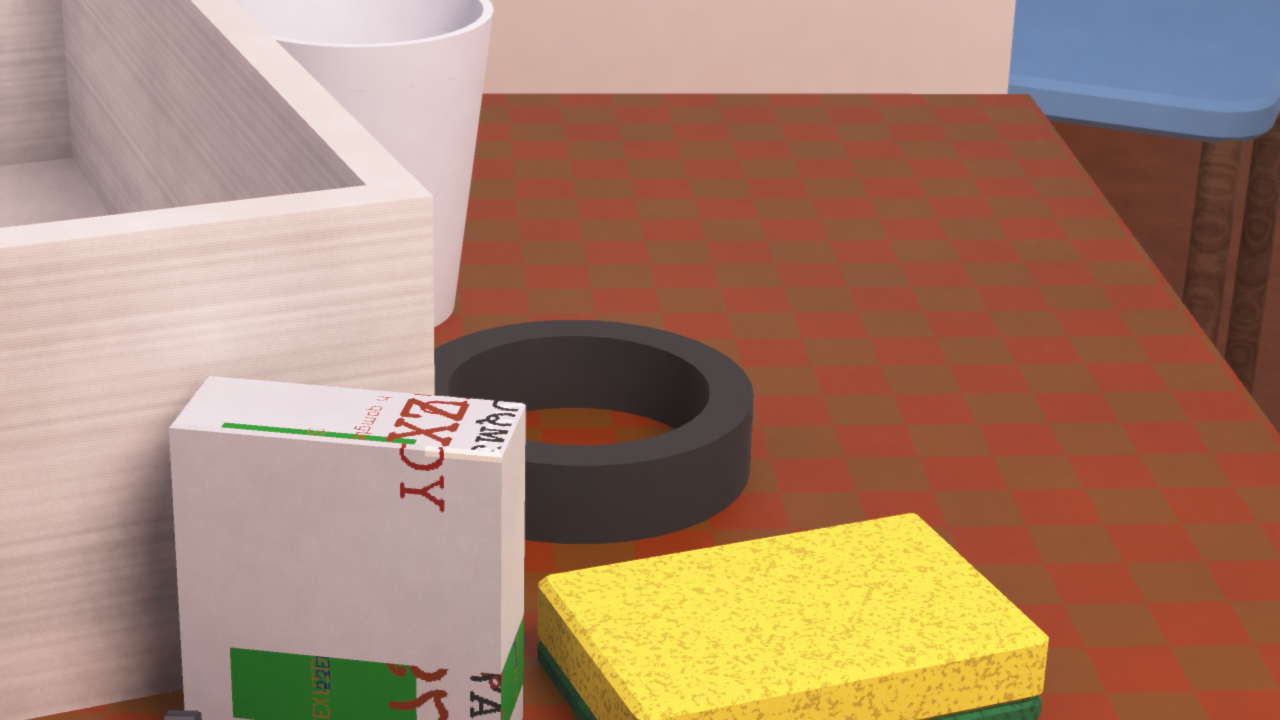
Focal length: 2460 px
Depth reading at pixel column 1141, row 199 in inches?
Answer:
112.0 inches
Depth reading at the sponge at column 793, row 632 in inches?
Answer:
23.1 inches
Depth reading at pixel column 116, row 194 in inches?
Answer:
34.3 inches
Depth reading at pixel column 744, row 627 in inches?
Answer:
23.1 inches
